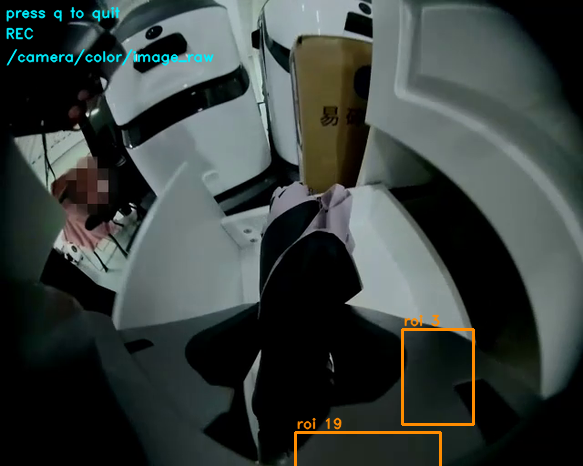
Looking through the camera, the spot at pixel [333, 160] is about three hundred twenty-nine millimetres away.
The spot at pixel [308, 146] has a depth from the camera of three hundred one millimetres.
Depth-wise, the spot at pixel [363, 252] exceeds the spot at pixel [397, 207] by forty-three millimetres.
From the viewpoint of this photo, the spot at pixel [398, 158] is two hundred five millimetres away.
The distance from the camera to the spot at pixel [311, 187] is four hundred six millimetres.
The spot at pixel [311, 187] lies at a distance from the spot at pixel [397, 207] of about two hundred fifty-six millimetres.
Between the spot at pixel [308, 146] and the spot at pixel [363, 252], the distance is two hundred seventy-three millimetres.
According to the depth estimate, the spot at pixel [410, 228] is one hundred eighty-five millimetres from the camera.
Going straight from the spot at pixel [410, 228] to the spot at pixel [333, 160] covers two hundred forty-nine millimetres.
